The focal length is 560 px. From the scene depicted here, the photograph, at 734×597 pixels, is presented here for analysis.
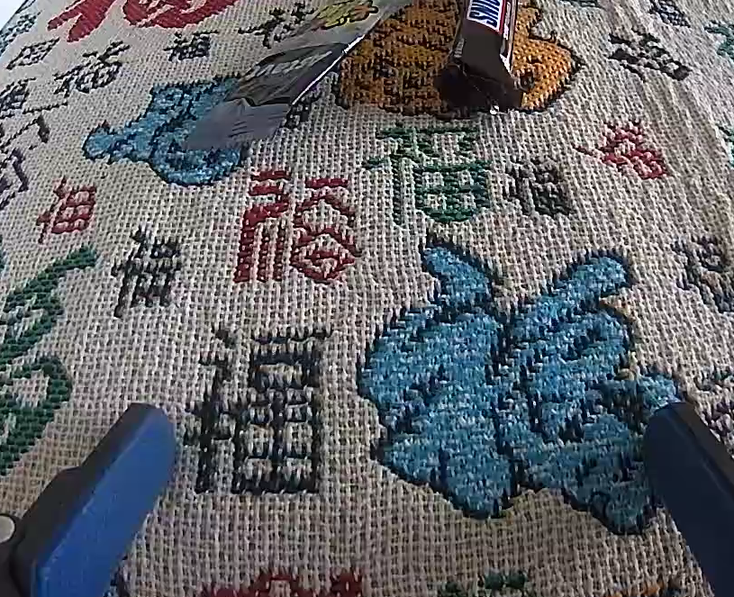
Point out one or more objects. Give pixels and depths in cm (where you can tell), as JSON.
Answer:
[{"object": "clear snack bag", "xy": [344, 10]}, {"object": "woven cloth", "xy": [488, 208], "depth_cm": 14.4}]

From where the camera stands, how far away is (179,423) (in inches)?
4.61

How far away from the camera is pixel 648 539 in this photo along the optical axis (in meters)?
0.096

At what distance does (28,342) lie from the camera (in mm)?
129

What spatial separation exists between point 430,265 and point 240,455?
0.209 feet

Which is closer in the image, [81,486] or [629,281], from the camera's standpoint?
[81,486]

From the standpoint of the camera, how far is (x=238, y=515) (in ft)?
0.347

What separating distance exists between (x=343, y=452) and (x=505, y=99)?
107 mm

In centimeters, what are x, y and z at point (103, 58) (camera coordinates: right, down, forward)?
(-11.1, -9.5, 19.5)

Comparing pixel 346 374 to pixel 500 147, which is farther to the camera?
pixel 500 147

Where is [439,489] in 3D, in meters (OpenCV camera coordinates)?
(0.014, 0.039, 0.107)

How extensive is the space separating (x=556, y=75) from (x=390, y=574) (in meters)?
0.161

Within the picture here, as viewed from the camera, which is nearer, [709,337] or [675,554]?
[675,554]

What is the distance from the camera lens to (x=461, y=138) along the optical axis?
0.520ft

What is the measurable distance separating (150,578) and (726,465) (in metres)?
0.111

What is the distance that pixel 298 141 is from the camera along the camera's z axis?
0.161 meters

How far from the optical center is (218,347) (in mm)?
127

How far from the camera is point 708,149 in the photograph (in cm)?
15.0
